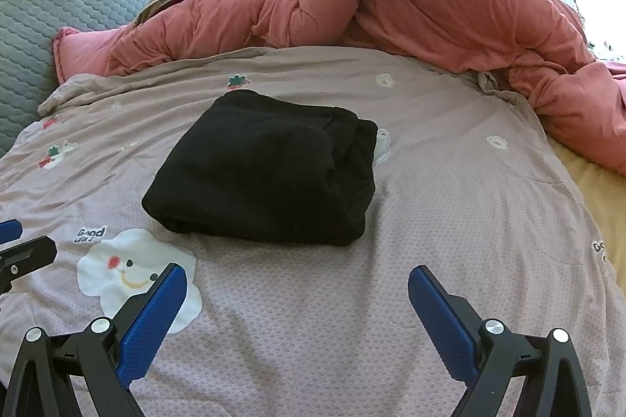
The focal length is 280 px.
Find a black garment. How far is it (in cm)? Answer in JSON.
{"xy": [263, 169], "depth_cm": 21.9}
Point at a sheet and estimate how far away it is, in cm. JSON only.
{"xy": [293, 357], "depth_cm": 14.8}
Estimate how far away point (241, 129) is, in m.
0.260
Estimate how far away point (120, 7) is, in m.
0.861
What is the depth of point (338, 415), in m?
0.121
